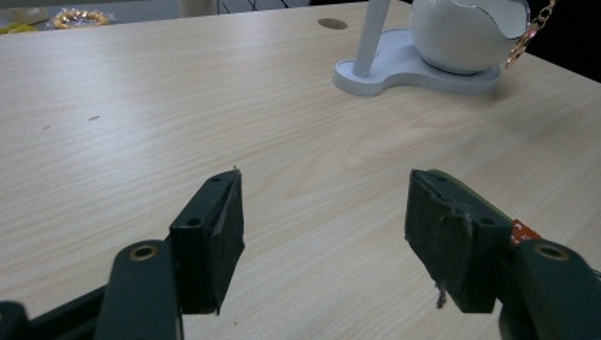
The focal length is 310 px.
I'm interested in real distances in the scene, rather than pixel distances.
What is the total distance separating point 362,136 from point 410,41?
23.0cm

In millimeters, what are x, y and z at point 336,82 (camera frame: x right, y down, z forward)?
(42, -95, 337)

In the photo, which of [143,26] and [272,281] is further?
[143,26]

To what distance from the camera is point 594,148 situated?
31.5 centimetres

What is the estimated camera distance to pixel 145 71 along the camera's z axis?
0.308m

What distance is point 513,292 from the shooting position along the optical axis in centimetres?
6.3

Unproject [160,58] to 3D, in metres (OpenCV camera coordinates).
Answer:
(-0.150, -0.120, 0.332)

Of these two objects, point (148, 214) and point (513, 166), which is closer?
point (148, 214)

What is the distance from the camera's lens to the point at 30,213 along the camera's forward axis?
17.6cm

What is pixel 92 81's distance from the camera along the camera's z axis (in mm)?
283

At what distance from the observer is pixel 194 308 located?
7.1 centimetres

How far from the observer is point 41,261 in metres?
0.157

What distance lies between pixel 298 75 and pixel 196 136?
0.151m

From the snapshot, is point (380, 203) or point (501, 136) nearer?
point (380, 203)

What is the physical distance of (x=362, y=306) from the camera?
16.3 centimetres

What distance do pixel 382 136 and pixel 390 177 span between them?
2.12 inches

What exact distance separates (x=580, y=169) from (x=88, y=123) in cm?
43.2
